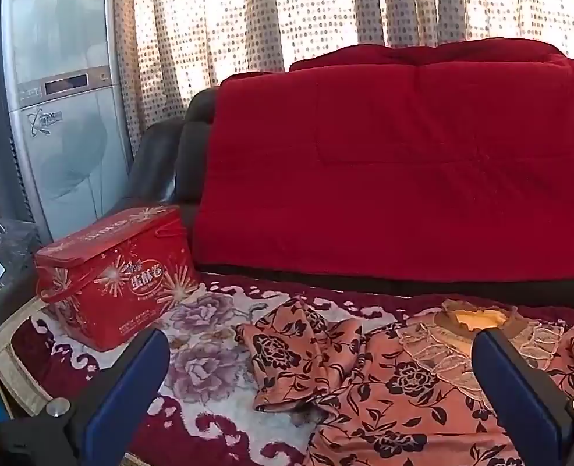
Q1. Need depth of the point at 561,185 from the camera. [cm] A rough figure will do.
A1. 57 centimetres

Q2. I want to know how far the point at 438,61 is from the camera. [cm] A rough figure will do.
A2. 78 centimetres

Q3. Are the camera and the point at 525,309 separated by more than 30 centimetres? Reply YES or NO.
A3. YES

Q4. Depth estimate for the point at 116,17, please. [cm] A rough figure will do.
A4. 112 centimetres

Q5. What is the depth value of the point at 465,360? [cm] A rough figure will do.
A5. 45 centimetres

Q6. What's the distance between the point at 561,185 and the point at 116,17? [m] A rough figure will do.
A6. 1.57 metres

